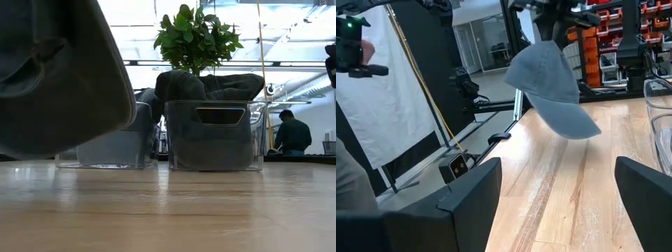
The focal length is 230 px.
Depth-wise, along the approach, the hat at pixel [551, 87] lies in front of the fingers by 0.330 metres.
